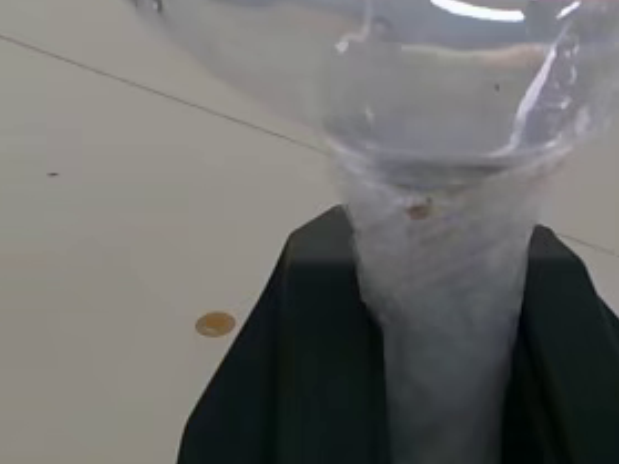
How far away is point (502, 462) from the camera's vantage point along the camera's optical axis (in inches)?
2.89

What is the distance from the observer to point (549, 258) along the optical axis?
77 mm

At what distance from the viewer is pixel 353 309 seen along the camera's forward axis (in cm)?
7.1

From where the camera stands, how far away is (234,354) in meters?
0.07

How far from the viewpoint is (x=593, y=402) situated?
0.216 feet

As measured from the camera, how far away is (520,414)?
0.07 metres

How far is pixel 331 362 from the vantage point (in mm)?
67

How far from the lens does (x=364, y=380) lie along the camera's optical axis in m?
0.07

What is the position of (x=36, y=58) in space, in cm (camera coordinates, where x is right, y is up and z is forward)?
(-10.1, 6.5, 32.5)

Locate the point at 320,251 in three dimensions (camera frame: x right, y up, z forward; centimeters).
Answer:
(0.1, -0.2, 7.6)

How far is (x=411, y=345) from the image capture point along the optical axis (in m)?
0.07

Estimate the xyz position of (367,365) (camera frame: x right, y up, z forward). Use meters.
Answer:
(0.004, -0.010, 0.067)
